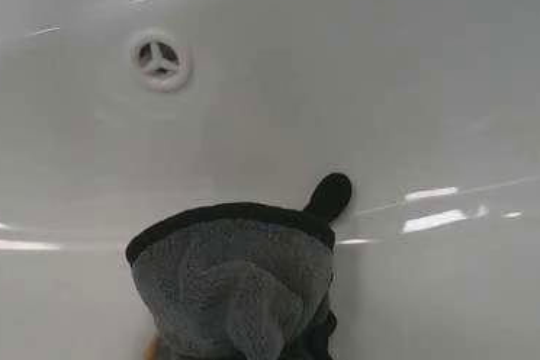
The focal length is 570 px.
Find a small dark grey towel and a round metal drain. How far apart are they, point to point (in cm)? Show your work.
Small dark grey towel: at (241, 276), depth ≈ 17.4 cm
Round metal drain: at (161, 61), depth ≈ 24.8 cm
Difference in the image plane ≈ 9.5 cm
Depth difference = 24.8 − 17.4 = 7.4 cm
Distance = √(difference in the image plane² + depth difference²) = √(9.5² + 7.4²) = 12.0 cm
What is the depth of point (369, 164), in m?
0.255
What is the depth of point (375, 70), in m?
0.228
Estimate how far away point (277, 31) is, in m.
0.228
